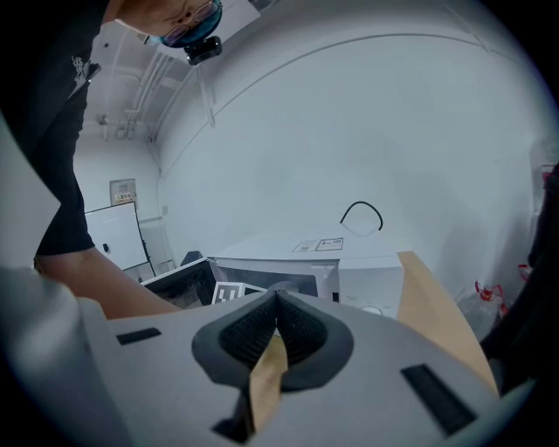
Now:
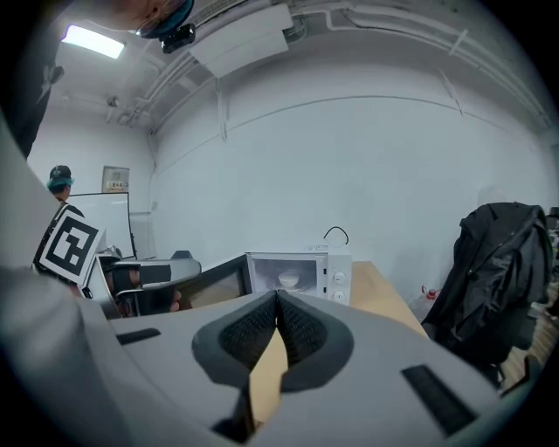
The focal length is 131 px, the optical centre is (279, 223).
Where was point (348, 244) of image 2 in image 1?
[384, 229]
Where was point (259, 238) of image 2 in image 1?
[263, 231]
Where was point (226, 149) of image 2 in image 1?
[216, 135]
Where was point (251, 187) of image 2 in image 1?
[246, 170]
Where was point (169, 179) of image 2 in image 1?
[172, 181]
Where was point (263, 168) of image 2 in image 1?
[256, 145]
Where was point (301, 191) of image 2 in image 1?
[306, 162]
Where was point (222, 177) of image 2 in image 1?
[216, 166]
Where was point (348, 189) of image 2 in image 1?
[372, 150]
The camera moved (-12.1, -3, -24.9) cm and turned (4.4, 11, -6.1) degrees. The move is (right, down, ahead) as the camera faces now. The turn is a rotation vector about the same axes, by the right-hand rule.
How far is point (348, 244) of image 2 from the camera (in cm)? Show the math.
In image 1: (384, 229)
Lens distortion: too large to triangulate
Depth by eye ≈ 90.8 cm
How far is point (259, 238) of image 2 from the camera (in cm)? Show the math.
In image 1: (263, 231)
Lens distortion: small
With the camera's turn undone = (263, 231) rotated by (-4.4, -11, 6.1) degrees = (235, 239)
Disparity in x = 235 - 259 = -24 px
Pixels from centre = 235 - 279 = -44 px
Depth = (focal length * move right - pixels from centre * move ahead) / disparity = (131 * (-12.1) - (-44) * (-24.9)) / (-24) = (-1585.1 - 1095.6) / (-24) = -2680.7 / (-24) = 111.7 cm
